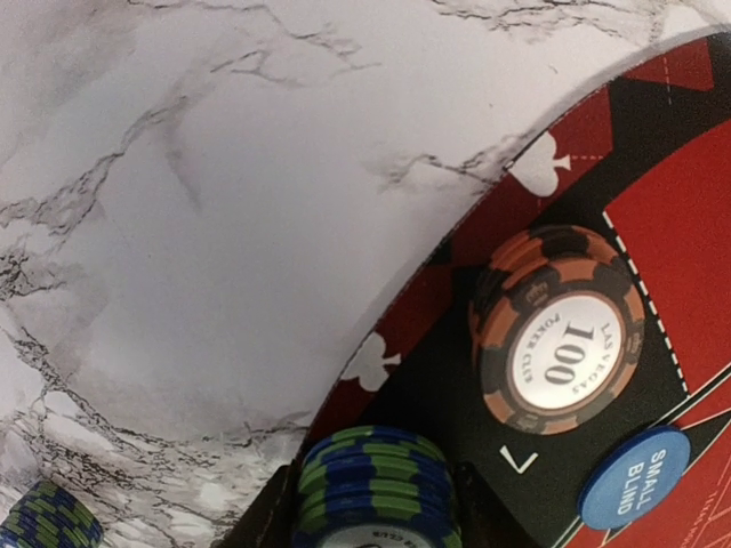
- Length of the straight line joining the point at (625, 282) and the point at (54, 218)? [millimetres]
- 140 millimetres
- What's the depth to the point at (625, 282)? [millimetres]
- 67 millimetres
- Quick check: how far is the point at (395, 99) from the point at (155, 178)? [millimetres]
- 57 millimetres
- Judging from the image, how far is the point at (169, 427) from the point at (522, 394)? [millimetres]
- 96 millimetres
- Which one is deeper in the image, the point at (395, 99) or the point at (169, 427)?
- the point at (169, 427)
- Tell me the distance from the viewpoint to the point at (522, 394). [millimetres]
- 73 millimetres
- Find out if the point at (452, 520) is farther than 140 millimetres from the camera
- no
